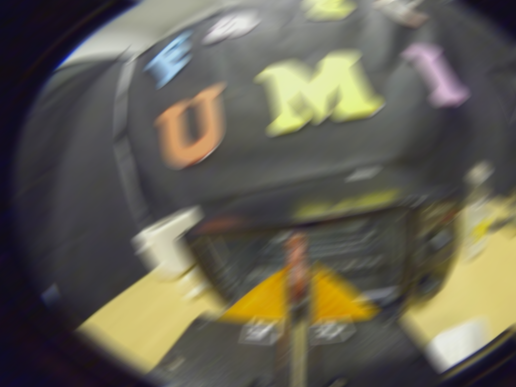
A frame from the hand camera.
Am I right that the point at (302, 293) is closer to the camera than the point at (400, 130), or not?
Yes.
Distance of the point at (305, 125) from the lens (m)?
0.539
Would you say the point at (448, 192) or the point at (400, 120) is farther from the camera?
point at (400, 120)
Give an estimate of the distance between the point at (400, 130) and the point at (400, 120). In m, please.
0.040
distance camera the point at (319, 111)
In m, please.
0.518
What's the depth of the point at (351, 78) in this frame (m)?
0.463
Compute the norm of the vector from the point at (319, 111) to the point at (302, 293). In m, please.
0.570
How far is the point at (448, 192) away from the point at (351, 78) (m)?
0.560
